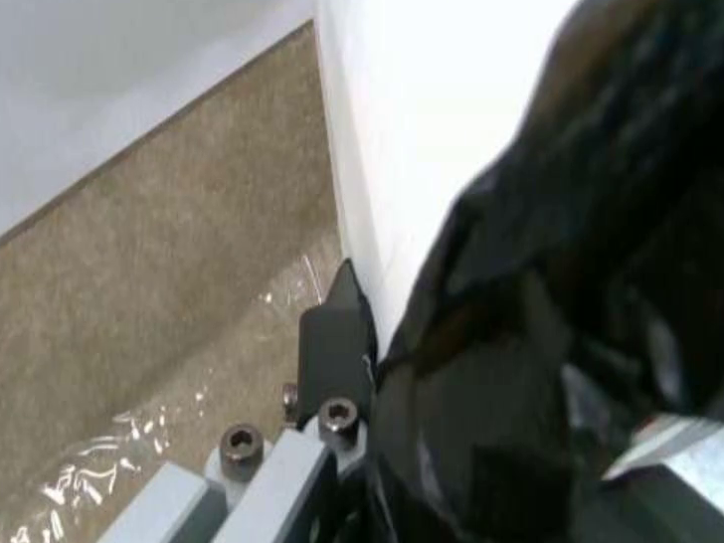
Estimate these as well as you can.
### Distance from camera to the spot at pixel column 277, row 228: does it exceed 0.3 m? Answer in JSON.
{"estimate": true}

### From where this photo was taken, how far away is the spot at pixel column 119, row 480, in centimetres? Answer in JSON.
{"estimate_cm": 35.1}

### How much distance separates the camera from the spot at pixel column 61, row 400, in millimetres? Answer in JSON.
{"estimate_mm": 358}

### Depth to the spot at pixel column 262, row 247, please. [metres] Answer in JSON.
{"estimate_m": 0.444}

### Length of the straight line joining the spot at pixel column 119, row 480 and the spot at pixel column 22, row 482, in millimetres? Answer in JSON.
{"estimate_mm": 68}

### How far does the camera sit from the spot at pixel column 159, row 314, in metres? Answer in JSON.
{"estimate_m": 0.401}

